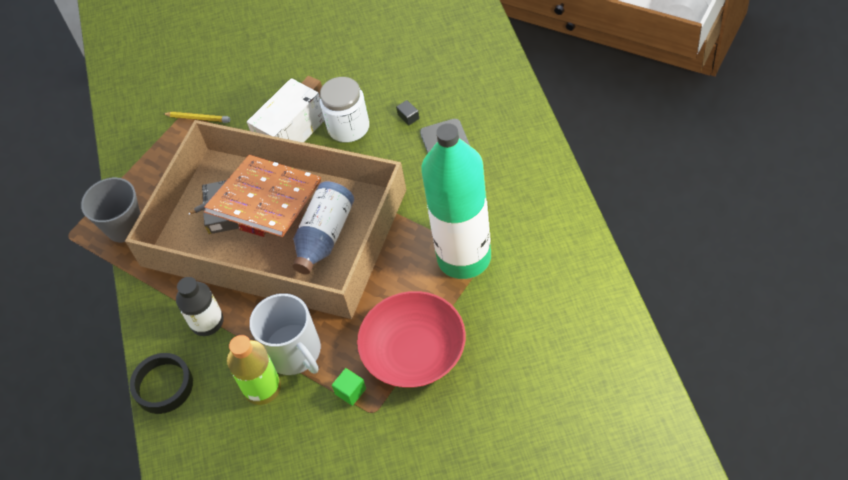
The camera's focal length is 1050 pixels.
nearer the camera? the bottle @ (198, 307) or the block @ (407, 112)
Reply in plain English.

The bottle is closer to the camera.

what depth is the pencil @ (198, 117) at
Measure in metres. Reply in plain English.

That's 1.91 m.

i need the depth for the point at (645, 430)
Measure in metres. Reply in plain English.

The point at (645, 430) sits about 1.50 m away.

how far away is the bottle @ (198, 307) from the block @ (407, 112)
Measure in metres. Reply in plain English.

Close to 0.52 m.

Depth estimate for the point at (155, 172), please. Measure in metres. Reply in plain English.

1.86 m or so.

Not the pixel distance, the real one: how far is the pencil @ (198, 117) from the jar @ (344, 109), in metres? Reply in plain English.

approx 0.30 m

